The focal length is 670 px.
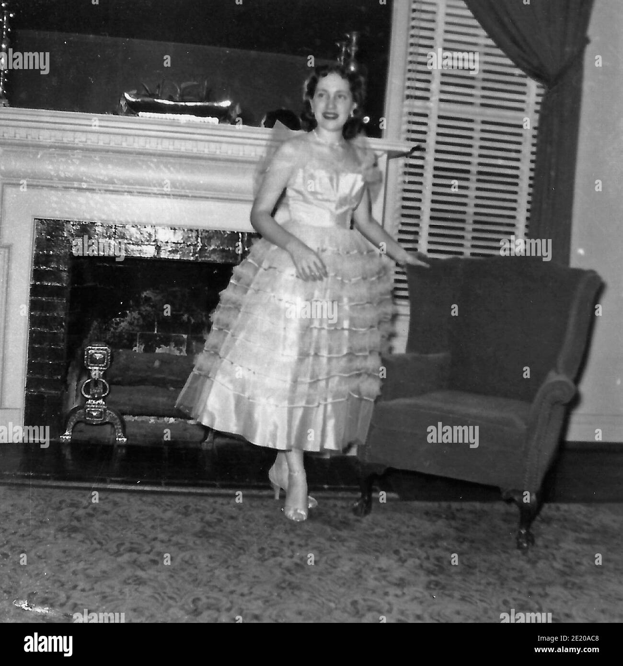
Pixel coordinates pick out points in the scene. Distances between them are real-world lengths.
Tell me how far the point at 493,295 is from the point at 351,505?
1.17 m

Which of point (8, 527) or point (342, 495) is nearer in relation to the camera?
point (8, 527)

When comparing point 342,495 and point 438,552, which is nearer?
point 438,552

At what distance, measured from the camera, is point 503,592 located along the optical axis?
2.17 metres

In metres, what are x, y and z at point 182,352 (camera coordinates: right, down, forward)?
(-0.87, 0.13, 4.51)

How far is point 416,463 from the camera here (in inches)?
108

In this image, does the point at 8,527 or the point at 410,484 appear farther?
the point at 410,484

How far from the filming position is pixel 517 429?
101 inches

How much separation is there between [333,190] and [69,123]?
6.14 ft

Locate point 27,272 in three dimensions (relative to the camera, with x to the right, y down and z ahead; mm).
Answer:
(-1654, -353, 3916)

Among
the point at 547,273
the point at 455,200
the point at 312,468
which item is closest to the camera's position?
the point at 547,273

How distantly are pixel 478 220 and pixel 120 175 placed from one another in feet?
7.46

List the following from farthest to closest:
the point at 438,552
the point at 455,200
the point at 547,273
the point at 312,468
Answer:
1. the point at 455,200
2. the point at 312,468
3. the point at 547,273
4. the point at 438,552

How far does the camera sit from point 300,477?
8.93 ft

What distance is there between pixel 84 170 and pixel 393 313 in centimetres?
210

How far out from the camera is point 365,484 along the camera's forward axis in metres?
2.85

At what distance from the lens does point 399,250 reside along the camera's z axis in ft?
9.73

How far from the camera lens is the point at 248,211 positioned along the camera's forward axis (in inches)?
161

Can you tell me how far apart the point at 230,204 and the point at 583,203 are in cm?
236

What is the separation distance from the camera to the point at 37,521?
256 cm

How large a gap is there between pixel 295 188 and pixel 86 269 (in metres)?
2.09

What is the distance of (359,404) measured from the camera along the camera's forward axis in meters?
2.83

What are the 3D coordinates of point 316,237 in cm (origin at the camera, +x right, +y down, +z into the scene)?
(2, -38, 271)
